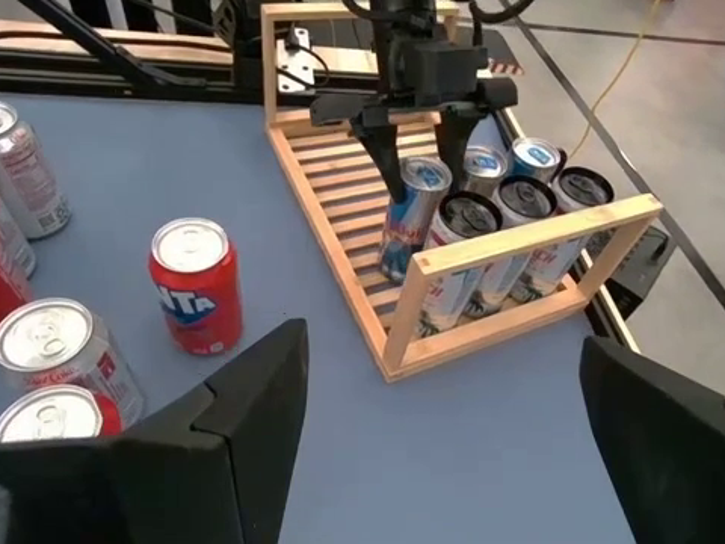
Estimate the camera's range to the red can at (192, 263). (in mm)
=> 361 mm.
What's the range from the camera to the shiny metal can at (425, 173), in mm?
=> 452 mm.
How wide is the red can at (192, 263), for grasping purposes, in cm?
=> 5.7 cm.
